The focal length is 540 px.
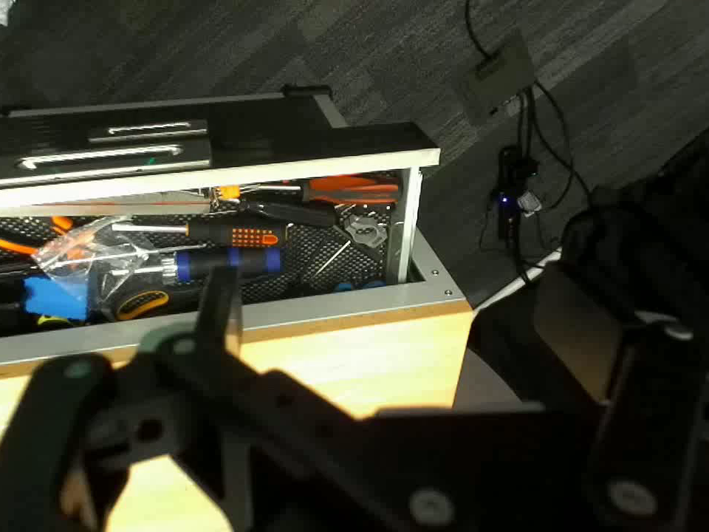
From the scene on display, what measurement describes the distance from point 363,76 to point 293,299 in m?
0.957

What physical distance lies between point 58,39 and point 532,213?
4.695ft

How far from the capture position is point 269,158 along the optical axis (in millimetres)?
519

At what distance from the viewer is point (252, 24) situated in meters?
1.276

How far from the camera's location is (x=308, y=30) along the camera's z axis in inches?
51.98

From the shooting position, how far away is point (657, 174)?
74.38 inches

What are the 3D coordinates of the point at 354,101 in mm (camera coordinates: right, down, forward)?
(-1, -440, 1455)

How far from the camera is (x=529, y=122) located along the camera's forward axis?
1.652 metres

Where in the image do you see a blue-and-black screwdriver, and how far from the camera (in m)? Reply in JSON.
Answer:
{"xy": [196, 263], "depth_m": 0.591}

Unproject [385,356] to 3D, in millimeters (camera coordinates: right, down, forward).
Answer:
(35, 106, 637)

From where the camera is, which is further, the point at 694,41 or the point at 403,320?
the point at 694,41

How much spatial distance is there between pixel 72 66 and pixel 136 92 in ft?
0.478

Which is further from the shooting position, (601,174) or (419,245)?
(601,174)

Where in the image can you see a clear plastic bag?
[90, 255]

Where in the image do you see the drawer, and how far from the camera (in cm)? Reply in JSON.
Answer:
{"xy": [315, 169], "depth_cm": 52.3}

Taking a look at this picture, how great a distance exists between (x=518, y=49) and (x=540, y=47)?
77 millimetres

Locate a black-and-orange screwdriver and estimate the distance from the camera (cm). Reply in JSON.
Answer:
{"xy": [233, 234], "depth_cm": 58.8}

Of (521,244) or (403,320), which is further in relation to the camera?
(521,244)

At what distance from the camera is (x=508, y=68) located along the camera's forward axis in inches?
61.01

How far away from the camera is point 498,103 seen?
5.229 ft

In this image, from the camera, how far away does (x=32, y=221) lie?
1.743 feet
